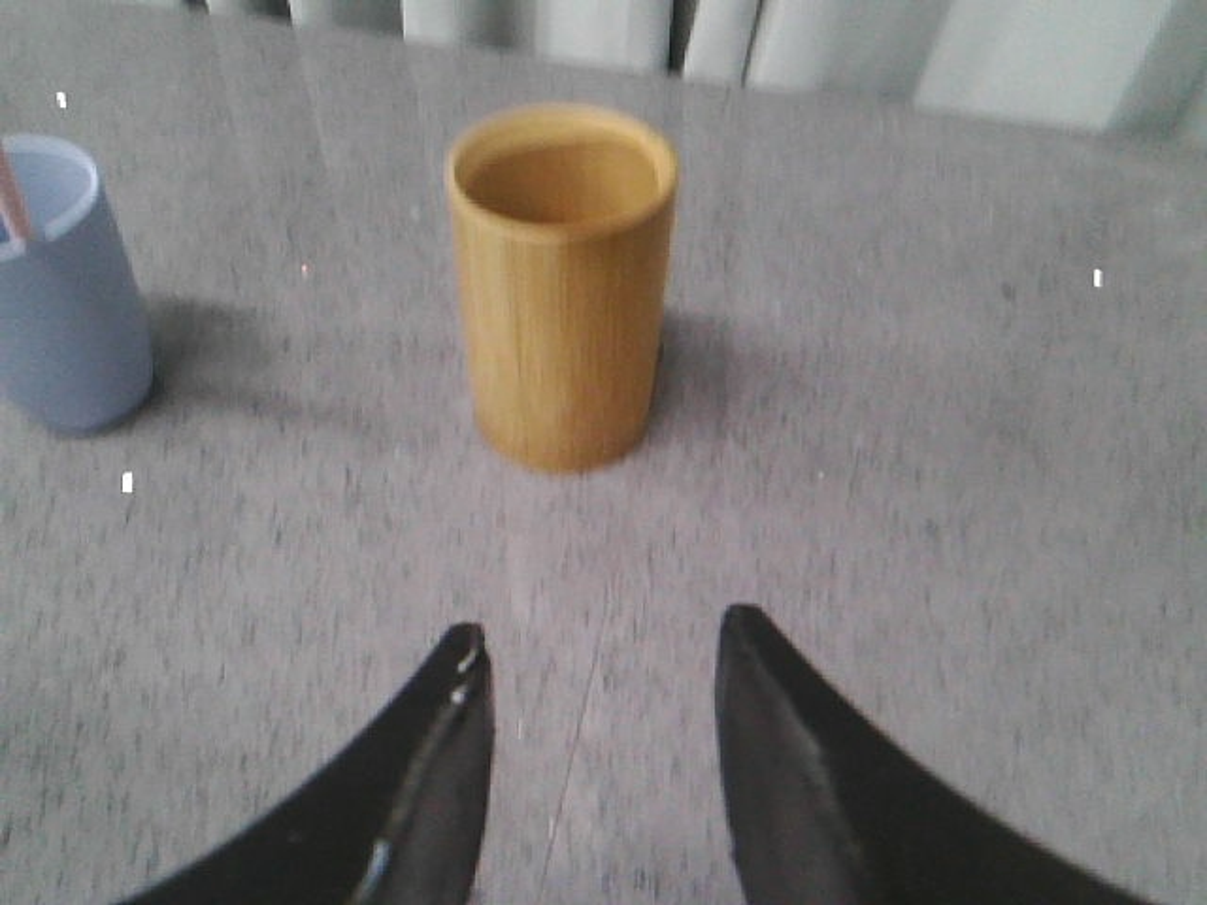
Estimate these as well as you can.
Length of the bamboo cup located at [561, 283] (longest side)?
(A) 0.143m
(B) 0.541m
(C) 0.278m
A
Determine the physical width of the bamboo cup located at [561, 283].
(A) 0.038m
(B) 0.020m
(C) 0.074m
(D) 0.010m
C
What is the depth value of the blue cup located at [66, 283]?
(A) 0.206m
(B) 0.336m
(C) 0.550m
B
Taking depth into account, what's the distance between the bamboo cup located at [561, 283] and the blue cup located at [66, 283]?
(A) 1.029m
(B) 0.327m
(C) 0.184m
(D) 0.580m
C
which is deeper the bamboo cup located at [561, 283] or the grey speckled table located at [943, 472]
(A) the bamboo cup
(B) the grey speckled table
B
